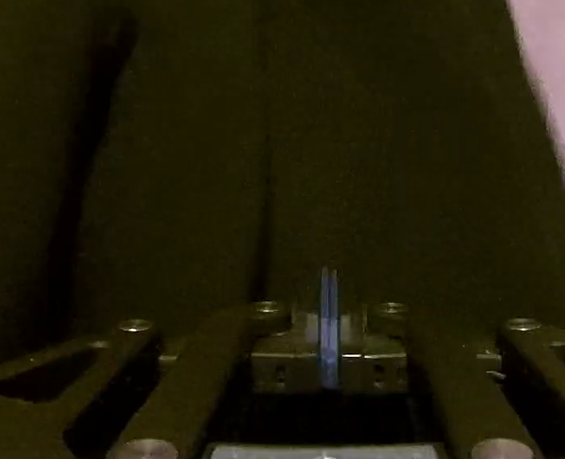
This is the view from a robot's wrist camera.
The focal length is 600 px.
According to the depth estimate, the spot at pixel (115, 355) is 3.4 in from the camera.
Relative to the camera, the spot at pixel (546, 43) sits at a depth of 9.1 in.
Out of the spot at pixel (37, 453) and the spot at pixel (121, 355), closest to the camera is the spot at pixel (37, 453).
